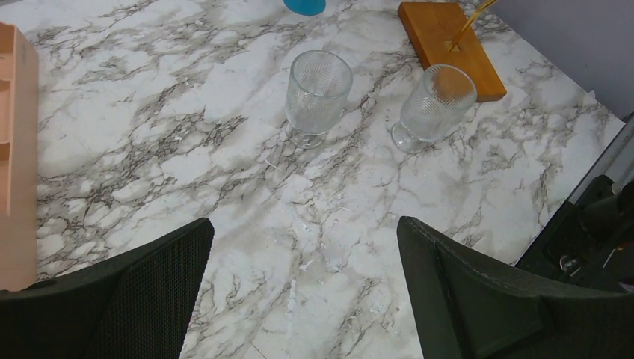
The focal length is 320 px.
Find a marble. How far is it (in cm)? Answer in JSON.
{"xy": [166, 152], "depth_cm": 39.4}
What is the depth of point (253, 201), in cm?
39.1
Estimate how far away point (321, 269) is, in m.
0.373
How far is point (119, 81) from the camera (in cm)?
42.2
